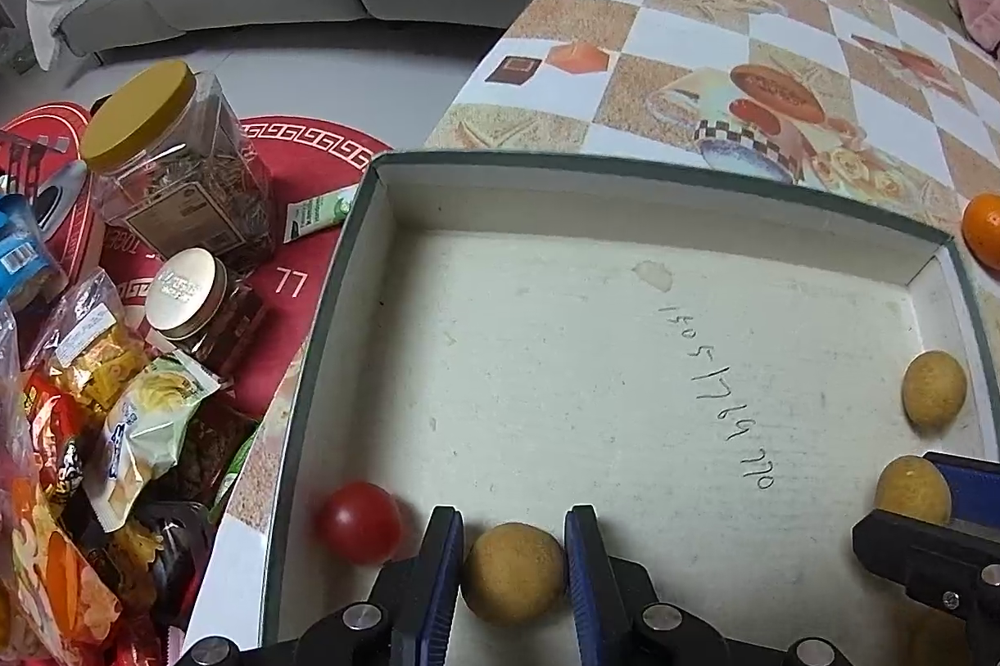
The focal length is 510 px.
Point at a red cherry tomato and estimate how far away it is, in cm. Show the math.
Position in the image: (356, 520)
Edge pixels: (328, 497), (395, 549)
Apparent span = √((395 − 328)² + (549 − 497)²) = 85 px
Actual span ≈ 2.1 cm
Distance from the camera = focal length × actual span ÷ apparent span = 510 × 2.1 ÷ 85 = 12.6 cm
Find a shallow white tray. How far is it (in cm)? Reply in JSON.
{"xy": [520, 325], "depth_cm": 15.2}
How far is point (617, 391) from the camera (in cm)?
14.4
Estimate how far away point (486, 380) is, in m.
0.15
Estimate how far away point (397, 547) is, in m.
0.13
